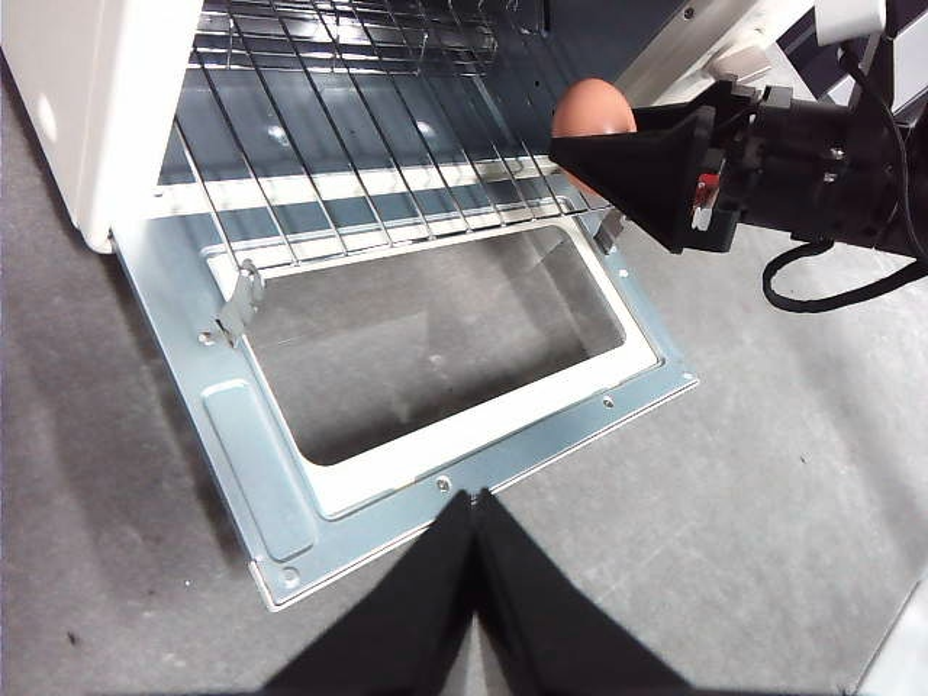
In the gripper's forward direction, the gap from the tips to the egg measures 25.4 cm.
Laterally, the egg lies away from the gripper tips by 6.0 cm right.
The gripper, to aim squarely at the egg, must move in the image up.
